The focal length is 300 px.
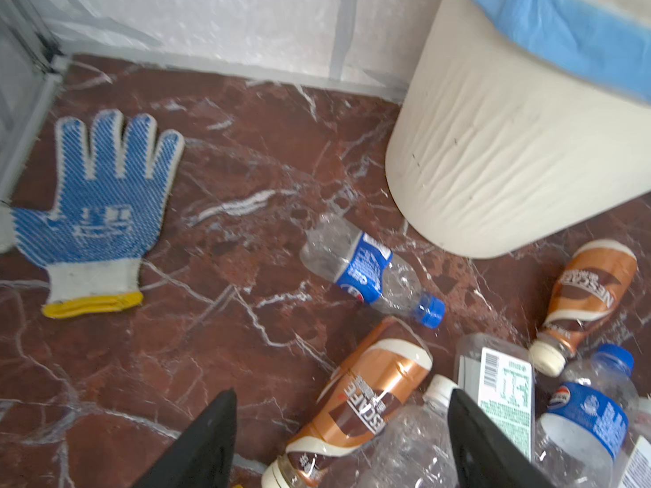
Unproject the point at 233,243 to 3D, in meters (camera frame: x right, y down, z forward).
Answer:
(-0.099, -0.001, 0.328)

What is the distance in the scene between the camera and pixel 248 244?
330 mm

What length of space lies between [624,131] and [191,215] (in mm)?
361

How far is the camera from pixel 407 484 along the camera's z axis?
0.725 feet

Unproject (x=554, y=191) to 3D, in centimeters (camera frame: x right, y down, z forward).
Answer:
(17.5, -3.7, 21.7)

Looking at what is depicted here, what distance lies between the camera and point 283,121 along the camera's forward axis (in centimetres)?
39.6

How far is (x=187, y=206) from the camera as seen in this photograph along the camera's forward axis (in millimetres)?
336

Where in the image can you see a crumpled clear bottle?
(406,456)

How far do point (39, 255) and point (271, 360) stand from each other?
22.9 cm

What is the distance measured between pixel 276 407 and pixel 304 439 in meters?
0.05

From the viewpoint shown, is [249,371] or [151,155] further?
[151,155]

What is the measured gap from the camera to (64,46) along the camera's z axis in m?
0.41

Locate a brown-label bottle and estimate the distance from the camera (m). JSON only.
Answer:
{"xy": [378, 378], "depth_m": 0.240}

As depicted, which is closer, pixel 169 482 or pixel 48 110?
pixel 169 482

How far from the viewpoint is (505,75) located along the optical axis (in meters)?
0.18

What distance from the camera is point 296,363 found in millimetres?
294

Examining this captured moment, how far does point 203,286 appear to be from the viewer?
0.31m

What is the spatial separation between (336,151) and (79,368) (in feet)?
1.09

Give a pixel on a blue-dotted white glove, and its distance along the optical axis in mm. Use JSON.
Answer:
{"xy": [102, 204], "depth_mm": 318}

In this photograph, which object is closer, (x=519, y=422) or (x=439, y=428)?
(x=439, y=428)
